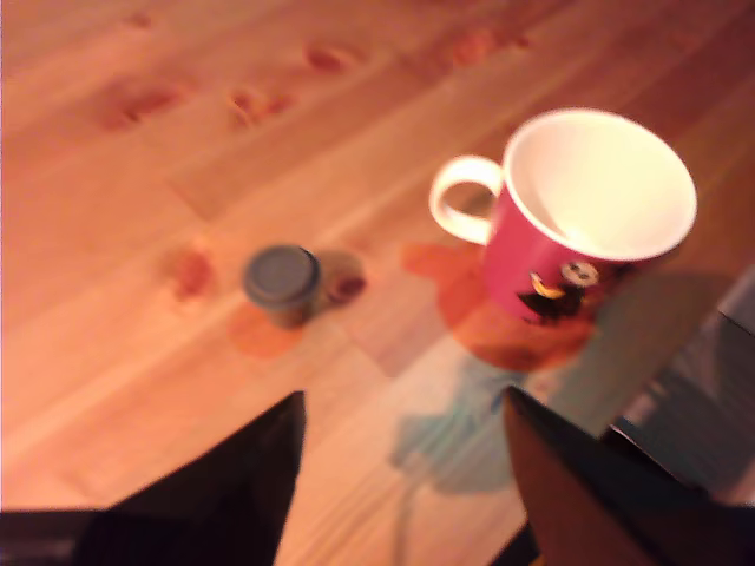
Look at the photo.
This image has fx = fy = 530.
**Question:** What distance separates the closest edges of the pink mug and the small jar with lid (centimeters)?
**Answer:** 6.4

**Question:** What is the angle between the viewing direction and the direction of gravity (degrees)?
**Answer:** 30

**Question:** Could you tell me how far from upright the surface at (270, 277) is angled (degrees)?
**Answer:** 87

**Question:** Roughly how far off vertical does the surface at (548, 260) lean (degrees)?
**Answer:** 4

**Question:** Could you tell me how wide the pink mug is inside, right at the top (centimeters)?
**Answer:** 7.6

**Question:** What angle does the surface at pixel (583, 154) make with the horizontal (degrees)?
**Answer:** 83

